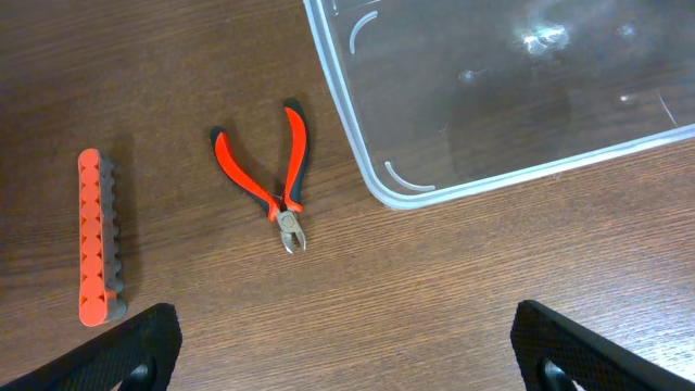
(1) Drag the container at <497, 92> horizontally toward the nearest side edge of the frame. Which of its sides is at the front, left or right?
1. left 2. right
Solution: 2
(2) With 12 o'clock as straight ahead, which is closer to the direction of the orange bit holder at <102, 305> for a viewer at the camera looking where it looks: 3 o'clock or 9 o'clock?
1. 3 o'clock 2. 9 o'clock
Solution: 2
